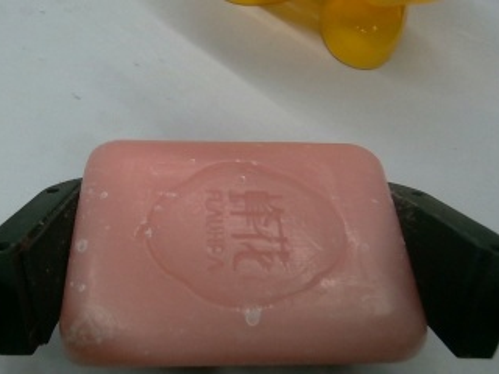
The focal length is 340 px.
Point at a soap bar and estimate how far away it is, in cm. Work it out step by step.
Pixel: (239, 265)
Opposite edges: (70, 253), (406, 253)
Apparent span = 406 - 70 = 336 px
Real span ≈ 7.4 cm
Distance = focal length × real span / apparent span = 340 × 7.4 / 336 = 7.5 cm
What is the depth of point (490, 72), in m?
0.142
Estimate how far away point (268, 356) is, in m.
0.065
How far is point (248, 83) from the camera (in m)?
0.134
